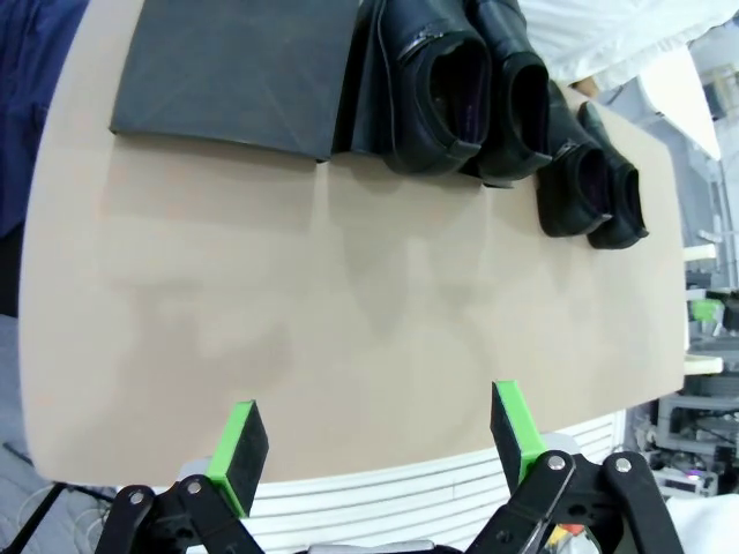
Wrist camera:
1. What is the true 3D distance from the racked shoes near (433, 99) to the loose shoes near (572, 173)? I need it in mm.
282
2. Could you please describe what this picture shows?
A two-fingered gripper faces a table where footwear and a flat dark item are set out along the far side, with a cluttered room behind.
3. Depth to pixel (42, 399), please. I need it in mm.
308
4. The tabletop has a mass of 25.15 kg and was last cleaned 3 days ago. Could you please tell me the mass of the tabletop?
It is 25.15 kg.
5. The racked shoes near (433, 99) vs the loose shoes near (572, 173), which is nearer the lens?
racked shoes
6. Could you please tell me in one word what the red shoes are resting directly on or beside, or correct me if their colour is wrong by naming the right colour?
Black.
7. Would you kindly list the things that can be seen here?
There are dark shoes, a flat dark panel, a tabletop, two gripper fingers, some fabric and background equipment.
